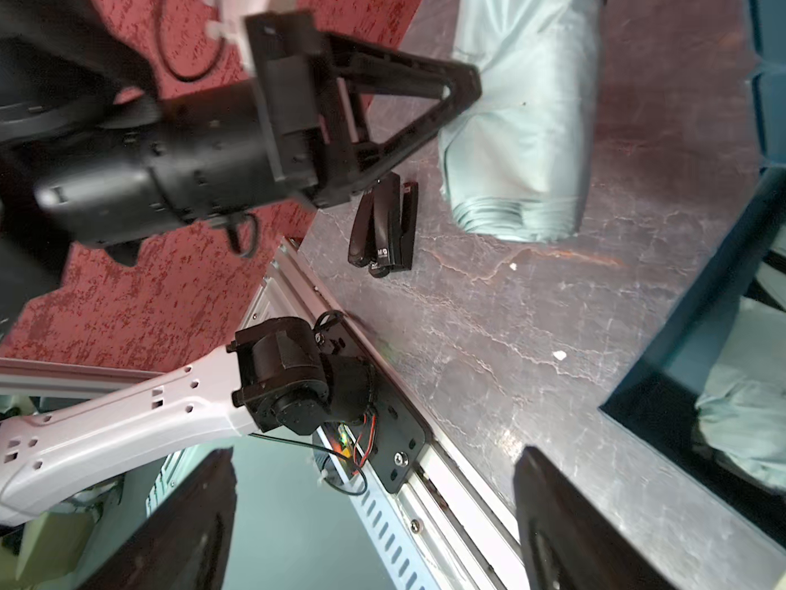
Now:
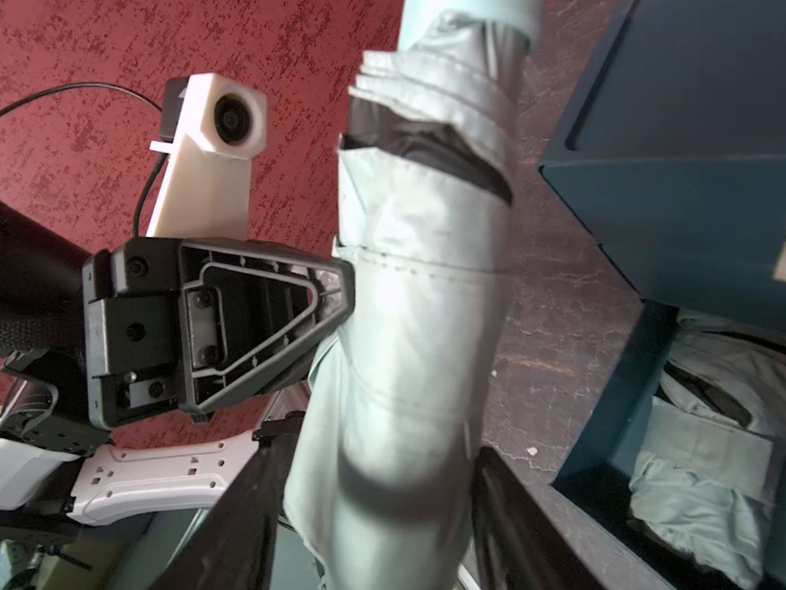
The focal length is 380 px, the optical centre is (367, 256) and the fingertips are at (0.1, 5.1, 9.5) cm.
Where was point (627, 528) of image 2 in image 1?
[691, 454]
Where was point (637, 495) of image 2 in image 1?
[711, 418]
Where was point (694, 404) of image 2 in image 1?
out of view
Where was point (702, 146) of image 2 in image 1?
out of view
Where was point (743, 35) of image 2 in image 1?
out of view
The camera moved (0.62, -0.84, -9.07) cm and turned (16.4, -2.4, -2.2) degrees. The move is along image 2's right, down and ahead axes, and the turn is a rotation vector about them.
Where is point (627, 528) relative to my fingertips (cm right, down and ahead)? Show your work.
Match in image 1: (691, 454)
Lens distortion: small
Without the rotation = (691, 454) rotated by (-16.4, 2.4, 2.2) degrees = (792, 655)
Disparity in x = 792 − 627 = 165 px
Pixels from centre = 792 − 367 = 425 px
Depth = (focal length × move right − pixels from centre × move ahead) ÷ disparity = (380 × 0.62 − 425 × (-9.07)) ÷ 165 = (235.6 − (-3854.75)) ÷ 165 = 4090.35 ÷ 165 = 24.8 cm
Right of the camera ≈ 17.0 cm
Down from the camera ≈ 16.6 cm
Offset = (right, down, depth) − fingertips = (17.0, 16.6, 24.8) − (0.1, 5.1, 9.5) = (16.9, 11.5, 15.3) cm
Would closing now pinch that exact spot? no
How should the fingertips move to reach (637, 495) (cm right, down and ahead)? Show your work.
Match in image 1: (711, 418)
Lens distortion: small
Without the rotation = (711, 418) rotated by (-16.4, 2.4, 2.2) degrees = (807, 600)
Disparity in x = 807 − 637 = 170 px
Pixels from centre = 807 − 367 = 440 px
Depth = (focal length × move right − pixels from centre × move ahead) ÷ disparity = (380 × 0.62 − 440 × (-9.07)) ÷ 170 = (235.6 − (-3990.8)) ÷ 170 = 4226.4 ÷ 170 = 24.9 cm
Right of the camera ≈ 17.7 cm
Down from the camera ≈ 14.7 cm
Offset = (right, down, depth) − fingertips = (17.7, 14.7, 24.9) − (0.1, 5.1, 9.5) = (17.6, 9.6, 15.4) cm
Would closing now pinch that exact spot? no
